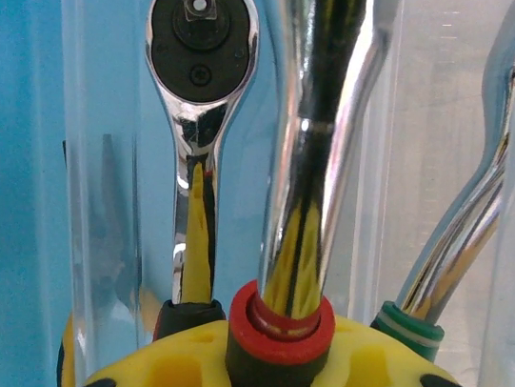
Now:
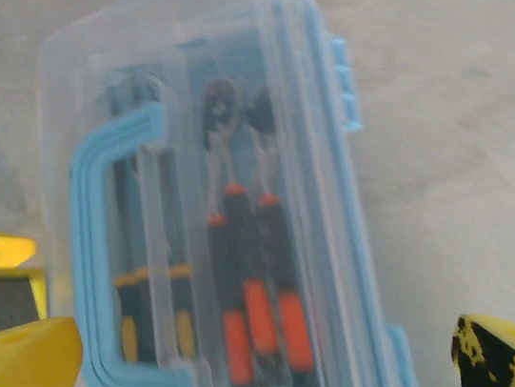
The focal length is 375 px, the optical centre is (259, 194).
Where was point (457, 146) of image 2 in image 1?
[485, 17]
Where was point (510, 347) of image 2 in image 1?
on the gripper
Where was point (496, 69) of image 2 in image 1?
out of view
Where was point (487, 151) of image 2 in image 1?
out of view
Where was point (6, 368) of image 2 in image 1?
on the gripper
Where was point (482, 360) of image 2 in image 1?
on the gripper
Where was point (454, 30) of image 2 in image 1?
out of view
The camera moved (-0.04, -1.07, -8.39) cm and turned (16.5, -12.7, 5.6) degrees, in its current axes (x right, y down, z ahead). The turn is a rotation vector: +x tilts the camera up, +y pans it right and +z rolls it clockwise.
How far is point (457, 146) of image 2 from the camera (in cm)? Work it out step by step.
Match in image 1: (485, 17)
Lens distortion: small
With the camera's turn undone = (485, 17) rotated by (-16.5, 12.7, -5.6) degrees = (569, 93)
Parallax in x = 569 − 457 = 112 px
Pixels from centre = 569 − 259 = 310 px
Depth = (focal length × move right − pixels from centre × move ahead) / parallax = (375 × (-0.04) − 310 × (-8.39)) / 112 = (-15 − (-2600.9)) / 112 = 2585.9 / 112 = 23.1 cm
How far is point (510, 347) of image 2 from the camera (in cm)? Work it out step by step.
Match in image 1: it moves with the camera, so can't triangulate
Depth ≈ 7.2 cm
